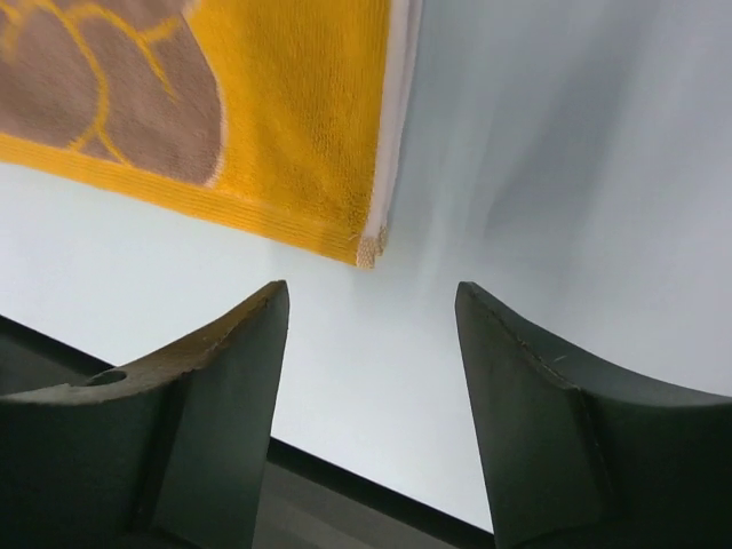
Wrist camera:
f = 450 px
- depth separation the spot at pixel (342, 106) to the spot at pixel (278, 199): 2.7 centimetres
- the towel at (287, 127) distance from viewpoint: 17.1 centimetres
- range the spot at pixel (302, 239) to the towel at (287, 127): 4.8 centimetres
